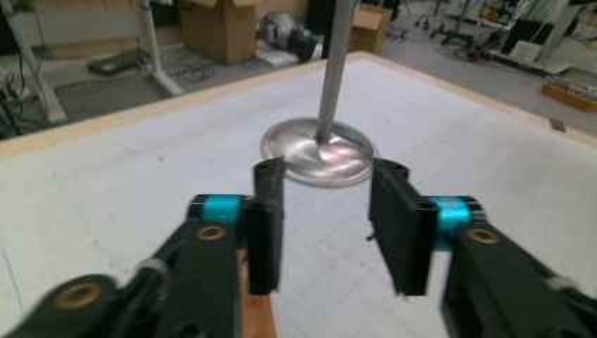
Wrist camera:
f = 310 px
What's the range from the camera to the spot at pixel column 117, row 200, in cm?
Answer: 28.8
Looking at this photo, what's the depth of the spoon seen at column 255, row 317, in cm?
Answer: 20.8
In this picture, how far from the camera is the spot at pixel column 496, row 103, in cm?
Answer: 61.2
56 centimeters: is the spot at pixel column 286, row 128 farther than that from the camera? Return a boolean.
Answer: false
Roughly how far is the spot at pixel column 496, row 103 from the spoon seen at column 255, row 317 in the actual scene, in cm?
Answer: 63.3
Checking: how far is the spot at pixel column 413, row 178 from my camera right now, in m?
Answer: 0.362
